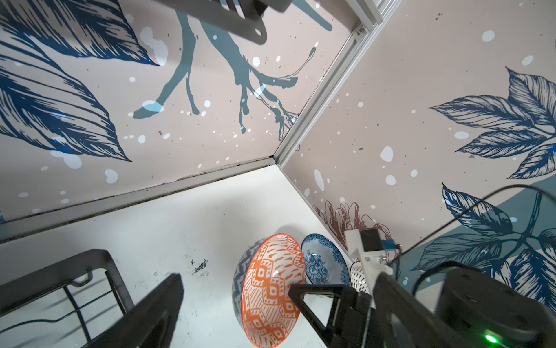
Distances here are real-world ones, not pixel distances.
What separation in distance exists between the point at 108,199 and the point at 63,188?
0.059 metres

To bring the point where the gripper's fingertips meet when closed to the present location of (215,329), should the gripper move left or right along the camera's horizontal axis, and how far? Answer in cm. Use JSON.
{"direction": "left", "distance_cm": 8.8}

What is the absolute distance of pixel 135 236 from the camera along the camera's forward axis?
304 millimetres

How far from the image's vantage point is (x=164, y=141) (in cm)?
35.0

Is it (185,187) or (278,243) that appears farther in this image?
(185,187)

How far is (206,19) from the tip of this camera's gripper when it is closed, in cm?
13.6

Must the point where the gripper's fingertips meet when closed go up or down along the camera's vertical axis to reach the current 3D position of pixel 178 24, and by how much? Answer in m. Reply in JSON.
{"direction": "up", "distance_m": 0.219}

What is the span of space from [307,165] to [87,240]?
1.730 ft

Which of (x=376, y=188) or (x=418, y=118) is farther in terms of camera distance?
(x=376, y=188)

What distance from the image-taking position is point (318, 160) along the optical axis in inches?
23.90

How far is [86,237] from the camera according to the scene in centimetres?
27.2

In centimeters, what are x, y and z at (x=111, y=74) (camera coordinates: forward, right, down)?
(23.4, -19.9, -10.7)

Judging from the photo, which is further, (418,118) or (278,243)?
(418,118)

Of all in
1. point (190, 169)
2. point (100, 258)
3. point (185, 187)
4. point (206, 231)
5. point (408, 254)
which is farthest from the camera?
point (408, 254)

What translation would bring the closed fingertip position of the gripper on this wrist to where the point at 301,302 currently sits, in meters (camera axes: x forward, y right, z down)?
(0.165, 0.033, 0.114)

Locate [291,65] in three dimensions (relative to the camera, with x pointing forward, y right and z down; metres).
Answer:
(0.417, 0.031, -0.208)

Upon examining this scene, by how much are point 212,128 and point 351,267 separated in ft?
1.447

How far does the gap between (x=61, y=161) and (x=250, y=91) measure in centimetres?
30.4

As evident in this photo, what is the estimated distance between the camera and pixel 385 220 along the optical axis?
1.686 feet

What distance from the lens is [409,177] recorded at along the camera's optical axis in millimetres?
459

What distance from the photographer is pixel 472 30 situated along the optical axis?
355 millimetres

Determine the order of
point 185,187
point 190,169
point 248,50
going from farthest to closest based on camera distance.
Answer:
point 190,169 → point 185,187 → point 248,50

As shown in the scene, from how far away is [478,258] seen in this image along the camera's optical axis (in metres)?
0.411

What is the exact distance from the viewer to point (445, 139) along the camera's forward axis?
405 millimetres

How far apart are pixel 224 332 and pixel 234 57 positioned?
0.397 m

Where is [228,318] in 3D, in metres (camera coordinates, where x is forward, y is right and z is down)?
(0.298, -0.074, 0.212)

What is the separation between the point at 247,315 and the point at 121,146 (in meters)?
0.294
